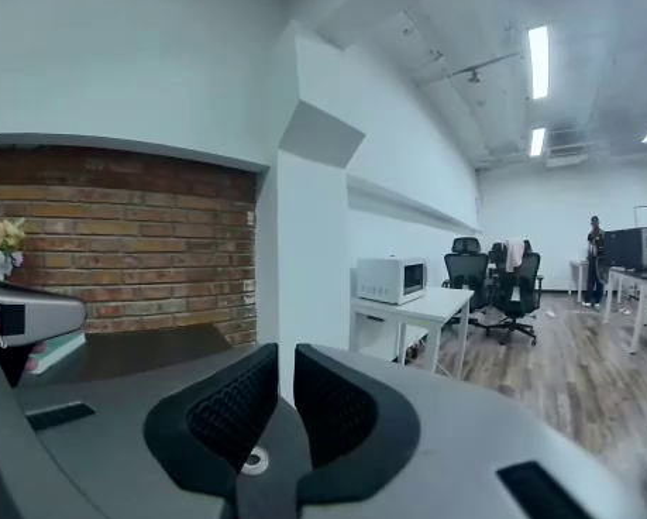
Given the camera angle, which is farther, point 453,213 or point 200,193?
point 453,213

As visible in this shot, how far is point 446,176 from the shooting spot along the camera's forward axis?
225.8 centimetres

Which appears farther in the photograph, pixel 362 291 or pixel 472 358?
pixel 472 358

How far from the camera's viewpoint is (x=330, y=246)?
88.9cm

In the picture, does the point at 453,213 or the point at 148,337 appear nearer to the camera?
the point at 148,337

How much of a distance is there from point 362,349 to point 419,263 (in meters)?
0.657

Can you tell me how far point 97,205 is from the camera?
1.413 feet

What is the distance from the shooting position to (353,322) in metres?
1.271

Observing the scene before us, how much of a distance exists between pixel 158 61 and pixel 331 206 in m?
0.863

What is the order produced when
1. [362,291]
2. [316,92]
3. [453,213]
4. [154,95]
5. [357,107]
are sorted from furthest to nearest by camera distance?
[453,213]
[362,291]
[357,107]
[316,92]
[154,95]

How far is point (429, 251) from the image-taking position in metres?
2.166

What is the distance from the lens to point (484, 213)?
3.973 m

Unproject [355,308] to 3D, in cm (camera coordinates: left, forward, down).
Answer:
(-18.1, 118.1, 27.0)

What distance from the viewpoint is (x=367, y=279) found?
116.7 cm

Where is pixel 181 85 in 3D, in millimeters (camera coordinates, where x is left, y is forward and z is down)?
(455, 472, -579)

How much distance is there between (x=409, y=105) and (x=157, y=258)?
229.8cm

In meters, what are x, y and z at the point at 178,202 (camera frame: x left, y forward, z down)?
(0.505, 0.620, -0.197)

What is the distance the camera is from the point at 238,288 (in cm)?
80.4

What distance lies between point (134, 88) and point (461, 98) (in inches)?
128.43

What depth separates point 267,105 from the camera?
712mm

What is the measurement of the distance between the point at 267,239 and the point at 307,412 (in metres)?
0.728

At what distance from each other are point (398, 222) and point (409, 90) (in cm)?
140.6

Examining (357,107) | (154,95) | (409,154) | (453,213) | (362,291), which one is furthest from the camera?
(453,213)
